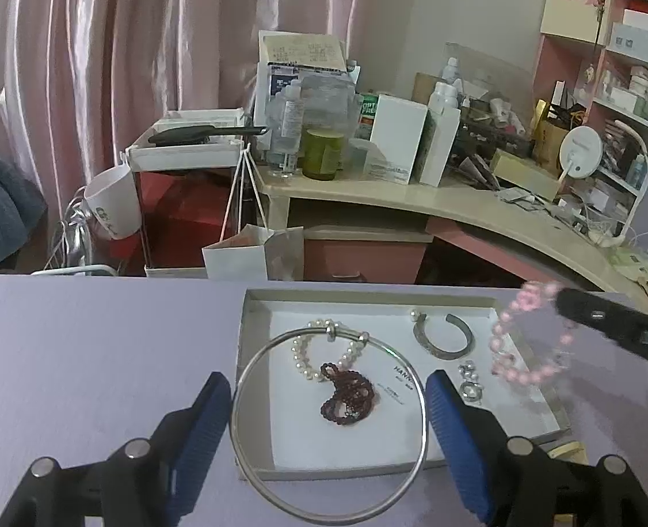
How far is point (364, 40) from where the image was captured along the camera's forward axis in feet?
2.83

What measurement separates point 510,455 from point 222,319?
31.4cm

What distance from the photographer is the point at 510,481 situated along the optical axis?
60 mm

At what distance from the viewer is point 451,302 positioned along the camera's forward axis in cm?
39.0

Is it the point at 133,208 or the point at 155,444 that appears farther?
the point at 133,208

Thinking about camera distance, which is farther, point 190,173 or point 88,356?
point 190,173

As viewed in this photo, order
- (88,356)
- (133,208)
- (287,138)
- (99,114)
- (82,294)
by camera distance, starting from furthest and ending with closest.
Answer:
1. (99,114)
2. (287,138)
3. (133,208)
4. (82,294)
5. (88,356)

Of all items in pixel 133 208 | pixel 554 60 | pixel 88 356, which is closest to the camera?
pixel 88 356

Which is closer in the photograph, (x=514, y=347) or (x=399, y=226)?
(x=514, y=347)

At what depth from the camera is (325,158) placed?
2.240 ft

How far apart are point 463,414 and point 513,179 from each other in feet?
3.25

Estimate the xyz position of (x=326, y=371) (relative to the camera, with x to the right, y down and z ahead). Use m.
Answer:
(0.002, 0.094, 0.298)

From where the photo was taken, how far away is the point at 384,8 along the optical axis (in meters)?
0.81

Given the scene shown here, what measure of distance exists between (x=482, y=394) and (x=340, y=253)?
0.51m

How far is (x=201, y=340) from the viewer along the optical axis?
12.51 inches

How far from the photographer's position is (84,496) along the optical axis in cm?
5.4

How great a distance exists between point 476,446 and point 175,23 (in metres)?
1.00

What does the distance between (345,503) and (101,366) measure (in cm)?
24.1

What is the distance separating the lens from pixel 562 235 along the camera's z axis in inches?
29.26

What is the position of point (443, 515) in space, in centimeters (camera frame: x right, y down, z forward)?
(8.9, 18.5, 20.2)

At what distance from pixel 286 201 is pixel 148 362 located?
43.5 cm

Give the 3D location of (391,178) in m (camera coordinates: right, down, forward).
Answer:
(0.151, -0.195, 0.779)

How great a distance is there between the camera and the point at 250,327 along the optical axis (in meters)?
0.33
